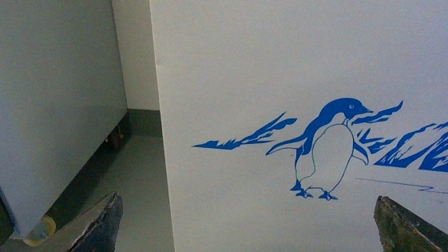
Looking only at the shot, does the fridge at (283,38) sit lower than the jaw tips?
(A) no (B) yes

A

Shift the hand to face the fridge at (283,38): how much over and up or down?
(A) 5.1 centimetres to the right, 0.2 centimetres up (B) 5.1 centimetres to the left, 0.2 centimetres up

A

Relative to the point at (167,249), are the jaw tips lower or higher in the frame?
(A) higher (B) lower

A

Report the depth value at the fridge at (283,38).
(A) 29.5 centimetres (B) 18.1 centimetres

A

